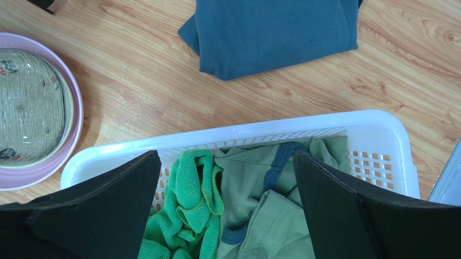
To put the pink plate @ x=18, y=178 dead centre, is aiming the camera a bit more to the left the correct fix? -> yes
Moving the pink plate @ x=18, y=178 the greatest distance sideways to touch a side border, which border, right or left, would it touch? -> right
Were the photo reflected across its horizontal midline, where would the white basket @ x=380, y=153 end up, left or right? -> right
